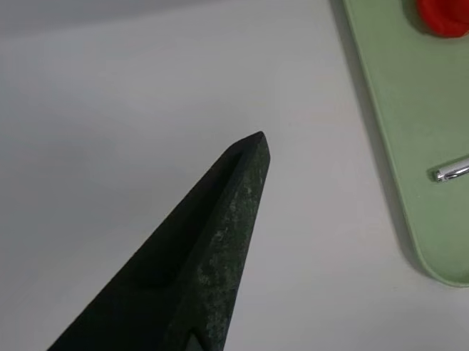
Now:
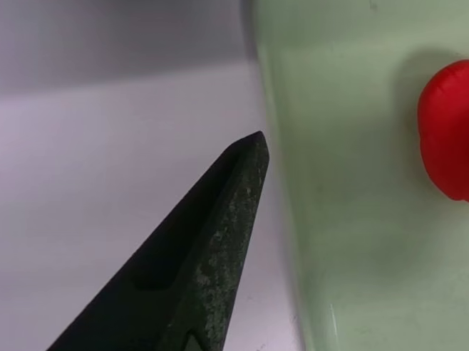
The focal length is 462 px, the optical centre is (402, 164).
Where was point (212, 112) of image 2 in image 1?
[306, 6]
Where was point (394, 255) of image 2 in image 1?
[411, 73]
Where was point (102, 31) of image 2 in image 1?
out of view
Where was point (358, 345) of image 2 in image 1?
[399, 123]
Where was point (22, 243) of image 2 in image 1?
[199, 84]
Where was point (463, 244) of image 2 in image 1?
[444, 65]
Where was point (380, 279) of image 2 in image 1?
[405, 86]
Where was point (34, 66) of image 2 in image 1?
out of view
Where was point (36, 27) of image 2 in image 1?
out of view
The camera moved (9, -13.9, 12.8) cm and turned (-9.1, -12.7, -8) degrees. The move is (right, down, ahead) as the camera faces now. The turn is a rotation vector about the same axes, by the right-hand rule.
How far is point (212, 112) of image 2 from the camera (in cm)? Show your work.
Match in image 1: (306, 6)
Lens distortion: small
Corrected for the turn = (306, 6) rotated by (9.1, 12.7, 8) degrees = (436, -84)
Shift in x = 436 - 212 = 224 px
Pixels from centre = 436 - 402 = 34 px
Depth = (focal length * move right - pixels from centre * move ahead) / shift = (462 * 9 - 34 * 12.8) / 224 = (4158 - 435.2) / 224 = 3722.8 / 224 = 16.6 cm
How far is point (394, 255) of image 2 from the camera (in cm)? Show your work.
Match in image 1: (411, 73)
Lens distortion: small
Corrected for the turn = (411, 73) rotated by (9.1, 12.7, 8) degrees = (538, -1)
Shift in y = -1 - 255 = -256 px
Pixels from centre = -1 - 164 = -165 px
Depth = (focal length * move down - pixels from centre * move ahead) / shift = (462 * (-13.9) - (-165) * 12.8) / (-256) = (-6421.8 - (-2112)) / (-256) = -4309.8 / (-256) = 16.8 cm
